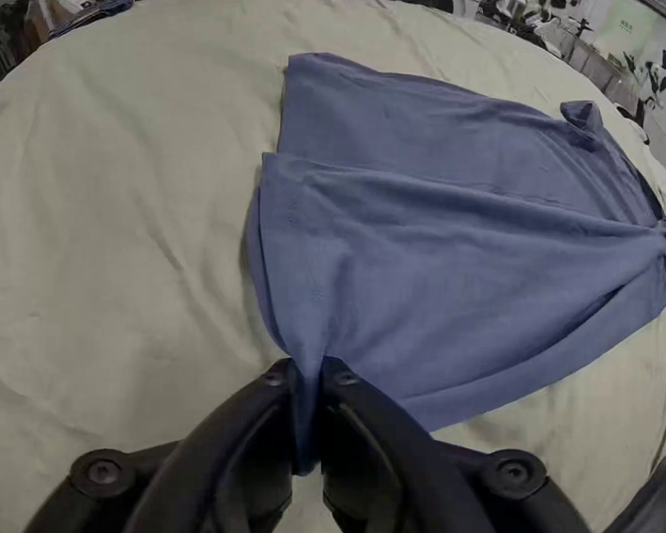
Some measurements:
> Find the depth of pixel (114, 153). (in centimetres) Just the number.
16.0
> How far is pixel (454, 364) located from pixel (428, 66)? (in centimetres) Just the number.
35.3
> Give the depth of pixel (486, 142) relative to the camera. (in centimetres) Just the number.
23.1
